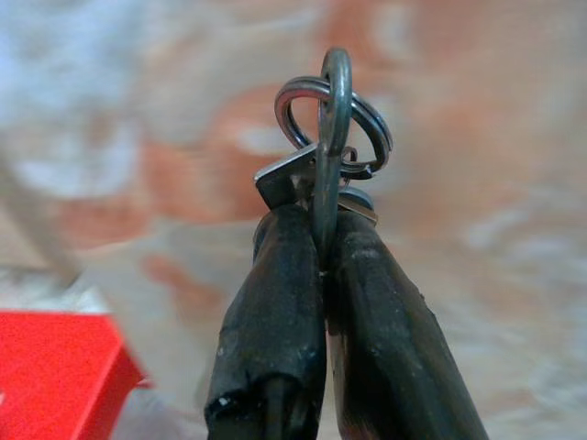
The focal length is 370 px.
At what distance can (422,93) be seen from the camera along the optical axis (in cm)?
11.5

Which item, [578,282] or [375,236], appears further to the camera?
[578,282]

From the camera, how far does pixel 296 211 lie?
0.278 ft

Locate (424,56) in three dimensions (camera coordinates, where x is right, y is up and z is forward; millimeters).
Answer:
(39, 47, 109)

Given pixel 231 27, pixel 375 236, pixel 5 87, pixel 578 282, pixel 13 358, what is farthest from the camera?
pixel 13 358

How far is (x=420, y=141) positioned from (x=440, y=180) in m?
0.018

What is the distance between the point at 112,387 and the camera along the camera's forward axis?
1.556 ft

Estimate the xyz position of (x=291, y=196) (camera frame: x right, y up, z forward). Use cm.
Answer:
(-0.1, 0.5, 9.9)

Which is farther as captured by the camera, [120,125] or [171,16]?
[120,125]

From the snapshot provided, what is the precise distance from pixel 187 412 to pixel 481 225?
9.69 inches

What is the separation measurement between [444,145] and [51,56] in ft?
0.450

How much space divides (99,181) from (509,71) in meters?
0.155

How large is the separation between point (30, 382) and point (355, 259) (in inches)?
22.31

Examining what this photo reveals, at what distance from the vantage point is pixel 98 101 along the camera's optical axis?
13.3 centimetres

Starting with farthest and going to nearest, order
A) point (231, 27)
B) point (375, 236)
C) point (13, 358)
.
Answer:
point (13, 358) → point (231, 27) → point (375, 236)

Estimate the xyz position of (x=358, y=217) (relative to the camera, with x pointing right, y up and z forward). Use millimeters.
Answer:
(14, -1, 81)

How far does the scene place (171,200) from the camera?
0.155 meters

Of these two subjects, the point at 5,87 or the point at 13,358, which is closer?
the point at 5,87

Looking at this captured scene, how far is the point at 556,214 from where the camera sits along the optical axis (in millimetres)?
138

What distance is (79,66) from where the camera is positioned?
0.414ft

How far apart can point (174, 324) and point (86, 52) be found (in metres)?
0.144

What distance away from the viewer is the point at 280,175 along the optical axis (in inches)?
3.79

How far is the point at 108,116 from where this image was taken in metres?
0.136
